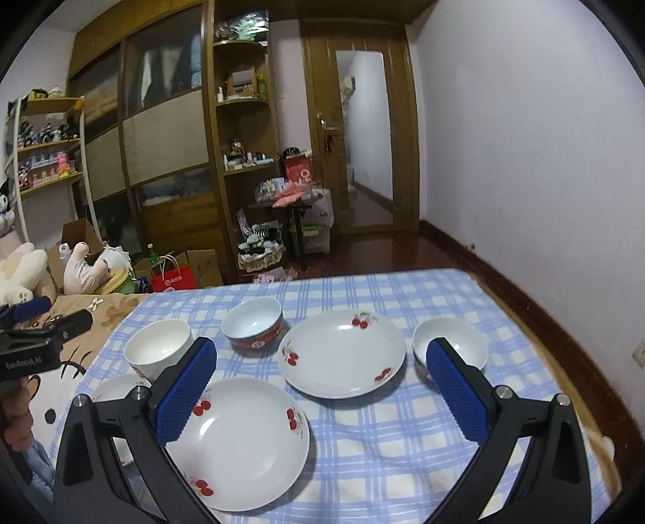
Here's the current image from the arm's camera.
What's the distance between the surface at x=234, y=142 and the surface at x=313, y=325?
=> 144cm
Which one's further back, the surface at x=234, y=142 or the surface at x=336, y=167?
=> the surface at x=336, y=167
Quick one: depth of the surface at x=160, y=182?
=> 135cm
Depth estimate for the surface at x=338, y=228, please.
=> 213cm
How far is the surface at x=433, y=137 from me, looking through this camera?
=> 167cm
Assess if the surface at x=313, y=325 is at a larger distance from the camera than the surface at x=363, y=254. (yes/no)
=> no
